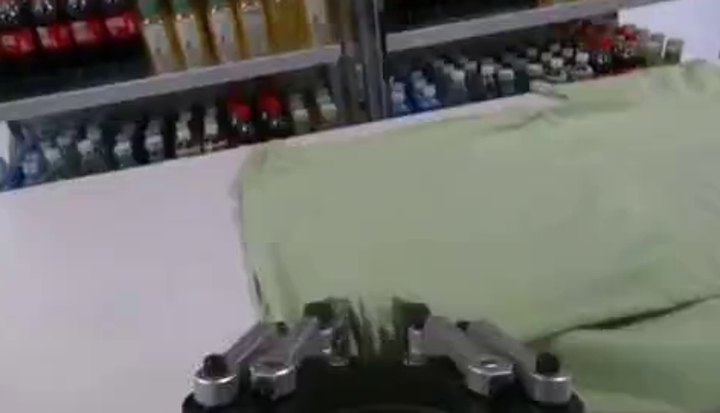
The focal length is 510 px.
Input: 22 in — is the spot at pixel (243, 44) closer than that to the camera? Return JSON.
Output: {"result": false}
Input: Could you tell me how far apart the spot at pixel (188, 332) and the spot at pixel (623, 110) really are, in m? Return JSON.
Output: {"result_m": 0.447}
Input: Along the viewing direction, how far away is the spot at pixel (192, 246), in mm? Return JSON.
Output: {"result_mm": 373}
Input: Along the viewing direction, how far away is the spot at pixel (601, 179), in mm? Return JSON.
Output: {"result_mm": 396}
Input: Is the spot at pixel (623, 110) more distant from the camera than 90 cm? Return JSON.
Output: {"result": false}
